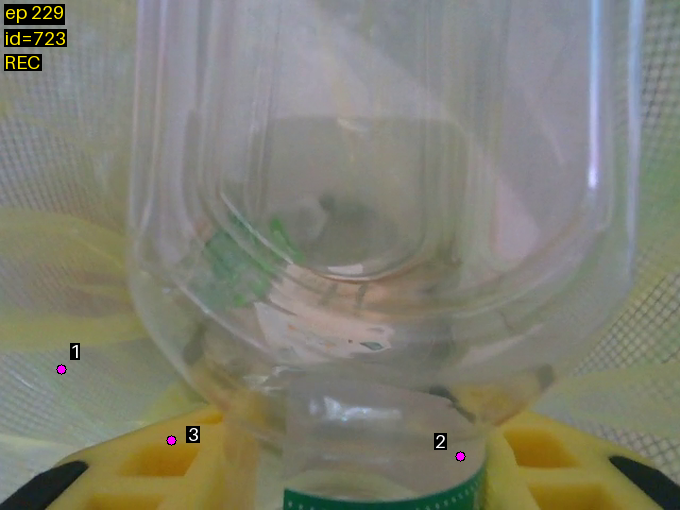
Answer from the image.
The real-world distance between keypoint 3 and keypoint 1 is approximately 0.154 m.
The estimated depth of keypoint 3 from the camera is 0.070 m.
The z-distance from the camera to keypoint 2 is 0.070 m.
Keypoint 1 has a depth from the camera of 0.188 m.
